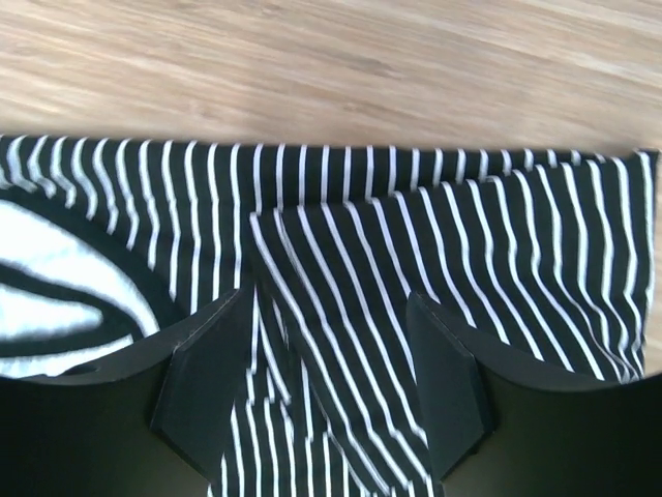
In the left-right direction, the striped cloth at pixel (530,242) is displaced from the claw by 3.5 inches to the right.
Ignoring sideways offset, the striped cloth at pixel (530,242) is ahead of the fingertips along the tool axis by 1.4 inches.
